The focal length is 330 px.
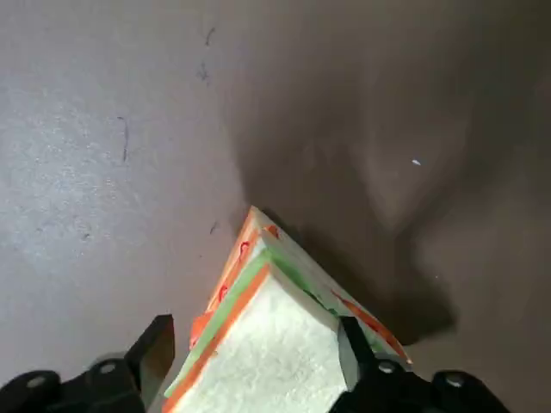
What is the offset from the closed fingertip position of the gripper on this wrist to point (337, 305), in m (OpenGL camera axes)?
(0.037, 0.009, -0.001)

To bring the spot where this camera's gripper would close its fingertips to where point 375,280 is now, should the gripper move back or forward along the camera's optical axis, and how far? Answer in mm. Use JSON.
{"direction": "forward", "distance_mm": 34}

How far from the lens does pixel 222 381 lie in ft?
0.474

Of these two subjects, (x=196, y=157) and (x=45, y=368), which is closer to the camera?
(x=196, y=157)

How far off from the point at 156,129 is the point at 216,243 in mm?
65

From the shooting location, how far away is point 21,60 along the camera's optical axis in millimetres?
130

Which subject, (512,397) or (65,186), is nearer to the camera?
(65,186)

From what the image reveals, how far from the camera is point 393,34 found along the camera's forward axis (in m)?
0.126

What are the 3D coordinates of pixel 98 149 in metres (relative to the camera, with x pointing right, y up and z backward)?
(-0.080, 0.026, -0.149)

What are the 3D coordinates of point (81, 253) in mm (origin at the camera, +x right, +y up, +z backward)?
(-105, -24, -178)

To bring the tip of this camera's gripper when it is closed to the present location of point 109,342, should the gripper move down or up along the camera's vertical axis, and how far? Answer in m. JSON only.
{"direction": "down", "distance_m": 0.033}

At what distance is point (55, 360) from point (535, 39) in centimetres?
31.7

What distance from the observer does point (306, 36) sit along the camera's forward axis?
4.98 inches

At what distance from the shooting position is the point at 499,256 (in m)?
0.182

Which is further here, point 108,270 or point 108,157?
point 108,270

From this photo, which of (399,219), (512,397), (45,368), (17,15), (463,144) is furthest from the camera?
(512,397)

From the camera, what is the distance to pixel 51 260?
18.1 centimetres

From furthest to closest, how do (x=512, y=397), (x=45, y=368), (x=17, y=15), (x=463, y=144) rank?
(x=512, y=397)
(x=45, y=368)
(x=463, y=144)
(x=17, y=15)

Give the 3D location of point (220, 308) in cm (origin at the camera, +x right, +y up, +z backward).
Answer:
(-2.5, -4.4, -14.7)

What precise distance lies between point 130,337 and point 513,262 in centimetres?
23.4

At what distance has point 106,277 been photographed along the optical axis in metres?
0.187

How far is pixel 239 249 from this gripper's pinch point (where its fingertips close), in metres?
0.037

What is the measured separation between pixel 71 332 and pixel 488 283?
257 millimetres

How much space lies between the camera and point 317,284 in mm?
155

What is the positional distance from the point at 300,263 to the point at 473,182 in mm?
92

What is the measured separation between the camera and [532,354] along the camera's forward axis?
22.5 centimetres

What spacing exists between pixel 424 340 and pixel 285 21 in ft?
0.672
